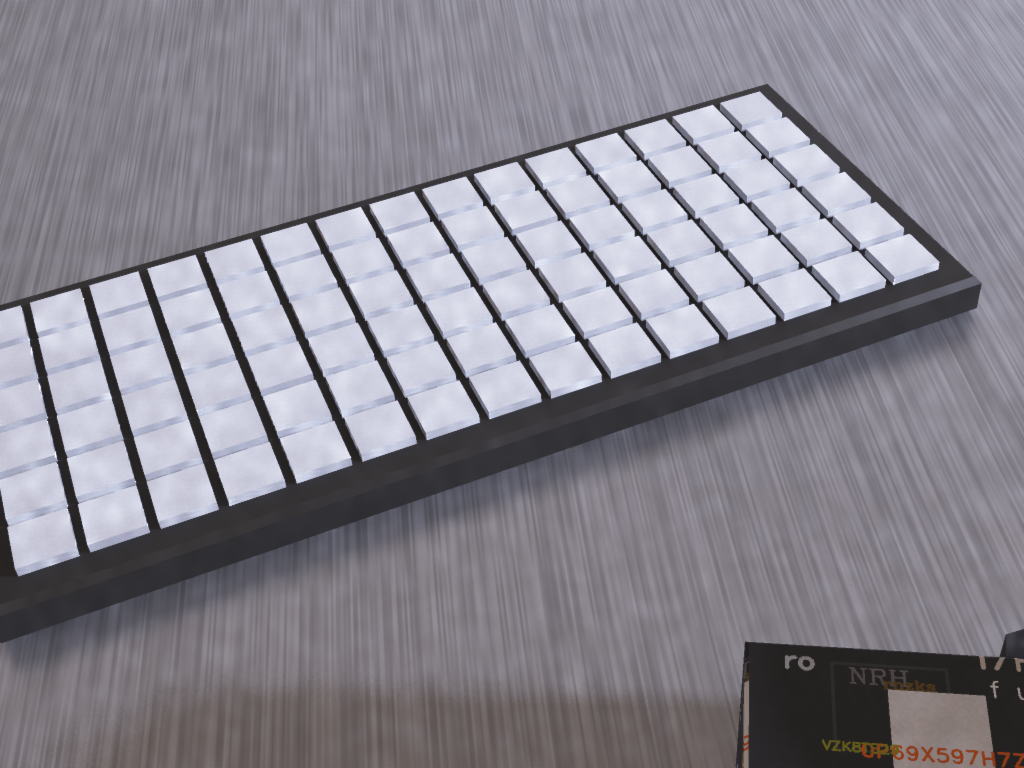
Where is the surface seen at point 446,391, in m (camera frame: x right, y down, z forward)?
(-0.019, 0.002, 0.403)

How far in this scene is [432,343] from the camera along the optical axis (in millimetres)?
419

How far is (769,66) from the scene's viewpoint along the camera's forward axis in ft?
1.808

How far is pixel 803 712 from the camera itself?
0.263 meters

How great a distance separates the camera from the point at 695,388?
0.409m

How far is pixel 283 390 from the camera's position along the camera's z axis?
0.408m

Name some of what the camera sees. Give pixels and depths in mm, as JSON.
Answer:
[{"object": "keyboard", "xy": [432, 343], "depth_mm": 419}]

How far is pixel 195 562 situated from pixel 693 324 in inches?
6.26

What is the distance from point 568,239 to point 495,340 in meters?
0.053

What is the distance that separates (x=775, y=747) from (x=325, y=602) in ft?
0.493

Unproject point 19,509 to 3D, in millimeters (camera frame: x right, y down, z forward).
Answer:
(-134, 34, 381)

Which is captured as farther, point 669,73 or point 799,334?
point 669,73

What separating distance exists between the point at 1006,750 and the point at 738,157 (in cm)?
26.6

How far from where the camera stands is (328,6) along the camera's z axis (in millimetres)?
612

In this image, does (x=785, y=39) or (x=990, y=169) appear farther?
(x=785, y=39)

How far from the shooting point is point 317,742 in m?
0.341

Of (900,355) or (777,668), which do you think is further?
(900,355)

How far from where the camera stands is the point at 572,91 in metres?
0.548
